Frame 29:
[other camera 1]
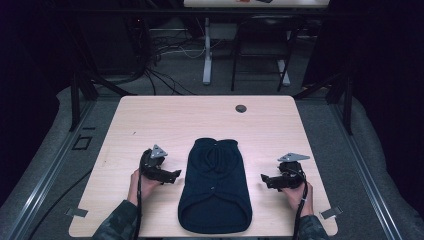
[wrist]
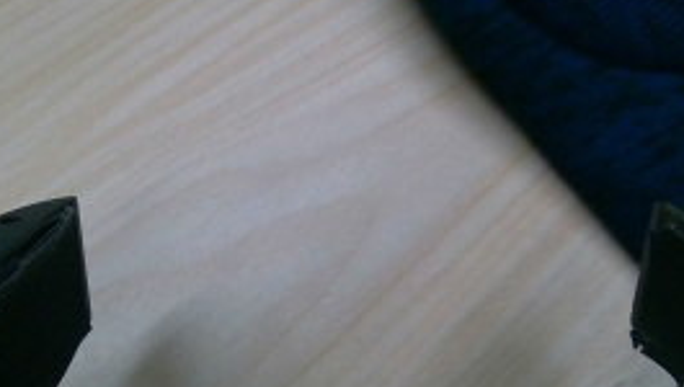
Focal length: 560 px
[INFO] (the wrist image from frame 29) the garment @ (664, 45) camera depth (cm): 15
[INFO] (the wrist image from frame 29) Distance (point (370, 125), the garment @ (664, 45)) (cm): 8
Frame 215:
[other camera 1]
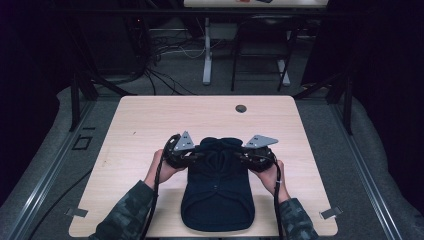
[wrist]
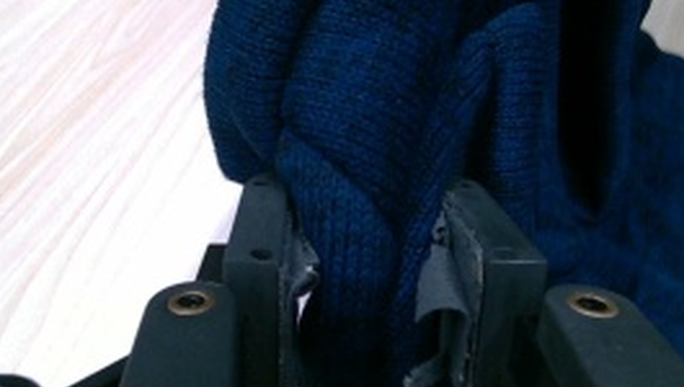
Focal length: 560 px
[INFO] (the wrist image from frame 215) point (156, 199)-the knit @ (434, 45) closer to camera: knit @ (434, 45)
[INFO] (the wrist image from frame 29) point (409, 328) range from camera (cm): 12
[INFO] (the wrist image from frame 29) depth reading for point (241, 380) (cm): 11
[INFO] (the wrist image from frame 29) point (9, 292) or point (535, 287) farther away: point (535, 287)
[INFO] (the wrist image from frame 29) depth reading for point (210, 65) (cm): 14
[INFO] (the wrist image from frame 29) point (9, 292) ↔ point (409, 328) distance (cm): 8
